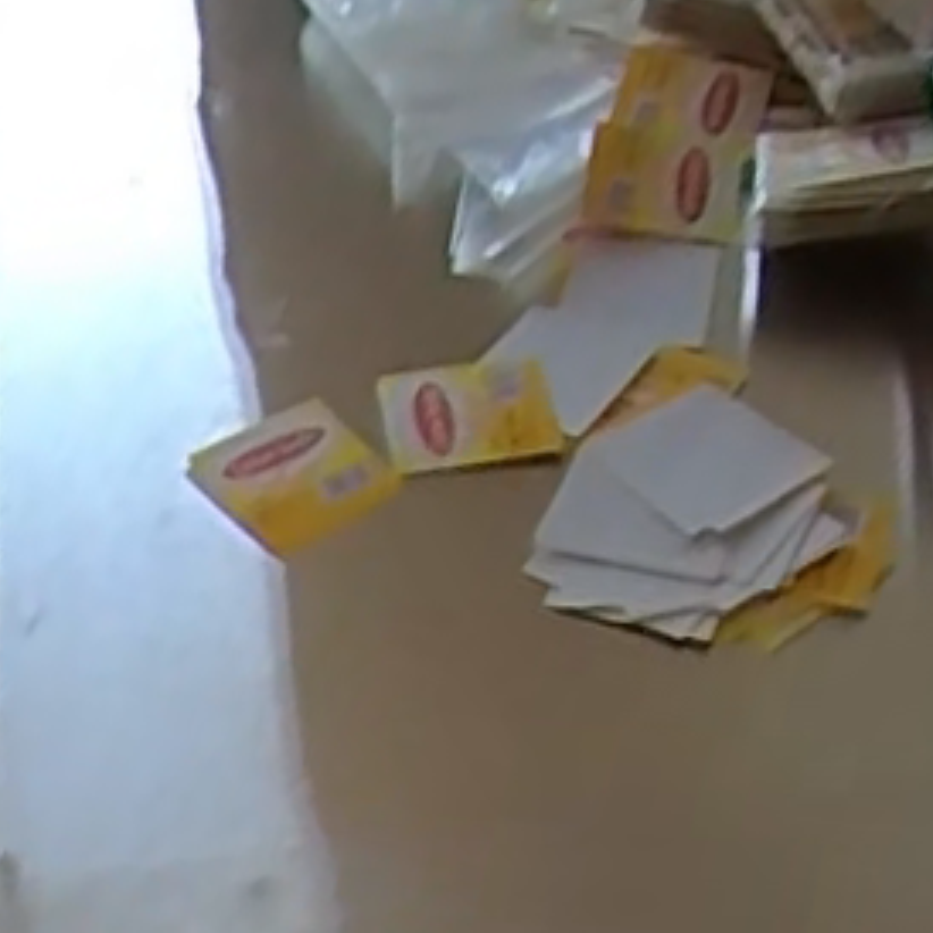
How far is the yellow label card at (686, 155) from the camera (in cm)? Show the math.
Edges: (685, 47), (644, 237)
True span: about 5.6 cm
Apparent span = sqrt((685 - 644)^2 + (237 - 47)^2) = 194 px
Focal length: about 1910 px
Depth = focal length * true span / apparent span = 1910 * 5.6 / 194 = 55.1 cm
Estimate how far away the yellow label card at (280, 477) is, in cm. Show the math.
Edges: (221, 513), (362, 437)
True span: about 4.0 cm
Apparent span = sqrt((362 - 221)^2 + (513 - 437)^2) = 160 px
Depth = focal length * true span / apparent span = 1910 * 4.0 / 160 = 47.8 cm
